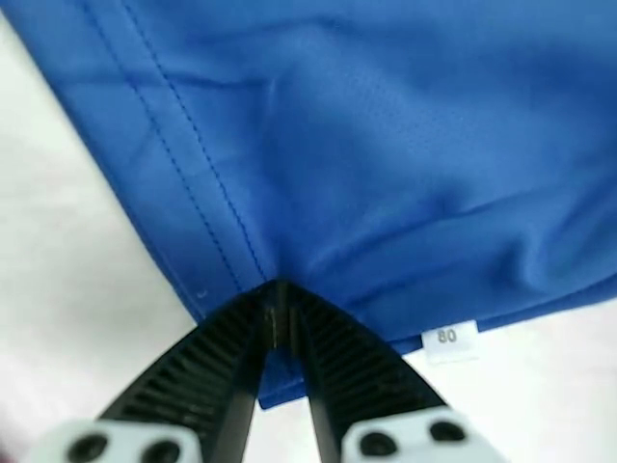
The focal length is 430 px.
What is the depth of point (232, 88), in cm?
11.0
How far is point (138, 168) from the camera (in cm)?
11.3
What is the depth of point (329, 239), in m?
0.123
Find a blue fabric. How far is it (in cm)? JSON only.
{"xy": [406, 158], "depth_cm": 11.6}
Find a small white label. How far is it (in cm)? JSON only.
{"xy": [453, 342], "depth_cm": 13.2}
